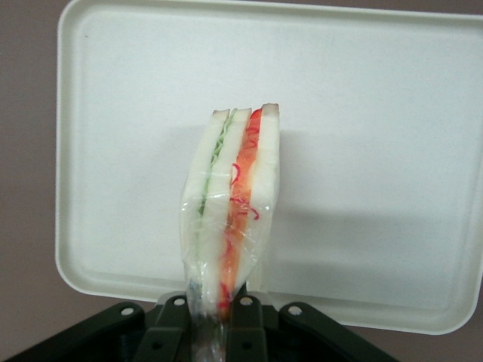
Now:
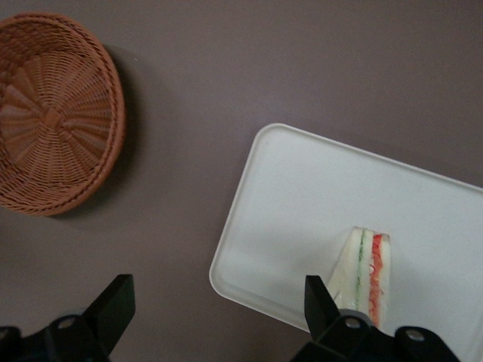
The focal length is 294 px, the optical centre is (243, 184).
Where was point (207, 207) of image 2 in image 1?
[29, 163]
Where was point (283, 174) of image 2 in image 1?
[124, 78]
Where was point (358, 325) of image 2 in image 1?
on the gripper
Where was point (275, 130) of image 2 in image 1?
[92, 10]
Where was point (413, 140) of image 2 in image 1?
out of view
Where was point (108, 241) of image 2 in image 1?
out of view
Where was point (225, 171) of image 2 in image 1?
[37, 99]
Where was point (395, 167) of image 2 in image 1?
[289, 16]
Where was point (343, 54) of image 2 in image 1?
out of view
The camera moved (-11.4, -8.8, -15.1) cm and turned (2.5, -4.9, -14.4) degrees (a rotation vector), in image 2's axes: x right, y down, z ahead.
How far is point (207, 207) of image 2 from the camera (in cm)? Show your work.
In image 1: (29, 163)
Lens distortion: small
Without the rotation = (29, 163) rotated by (-2.5, 4.9, 14.4) degrees = (76, 130)
Shift in x = 76 - 207 = -131 px
Pixels from centre = 76 - 243 = -167 px
Depth = (focal length × move right - pixels from centre × move ahead) / shift = (294 × (-11.4) - (-167) × (-15.1)) / (-131) = (-3351.6 - 2521.7) / (-131) = -5873.3 / (-131) = 44.8 cm
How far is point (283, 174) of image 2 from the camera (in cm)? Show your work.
In image 1: (124, 78)
Lens distortion: small
Without the rotation = (124, 78) rotated by (-2.5, 4.9, 14.4) degrees = (181, 73)
Shift in x = 181 - 283 = -102 px
Pixels from centre = 181 - 243 = -62 px
Depth = (focal length × move right - pixels from centre × move ahead) / shift = (294 × (-11.4) - (-62) × (-15.1)) / (-102) = (-3351.6 - 936.2) / (-102) = -4287.8 / (-102) = 42.0 cm
